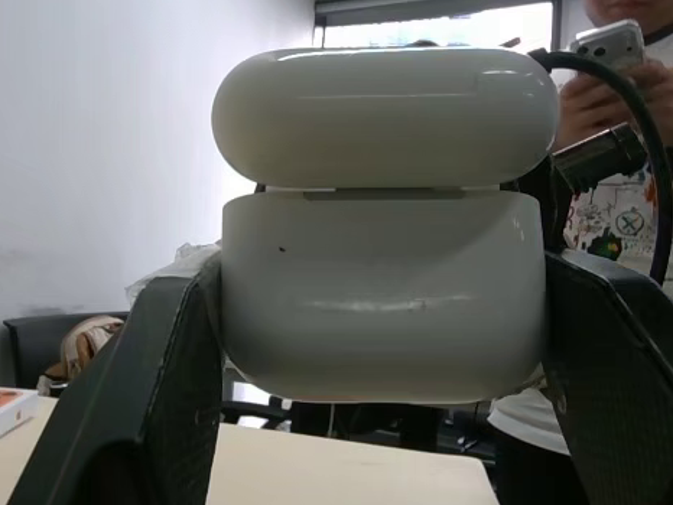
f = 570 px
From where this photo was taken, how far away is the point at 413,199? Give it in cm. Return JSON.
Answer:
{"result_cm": 9.0}
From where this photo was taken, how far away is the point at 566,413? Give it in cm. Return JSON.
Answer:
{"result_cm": 8.7}
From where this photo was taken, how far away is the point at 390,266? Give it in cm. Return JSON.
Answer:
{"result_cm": 8.9}
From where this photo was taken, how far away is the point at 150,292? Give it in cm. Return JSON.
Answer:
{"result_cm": 8.1}
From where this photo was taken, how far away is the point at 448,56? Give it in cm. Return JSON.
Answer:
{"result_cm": 8.2}
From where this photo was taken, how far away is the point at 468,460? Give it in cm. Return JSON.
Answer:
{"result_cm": 74.8}
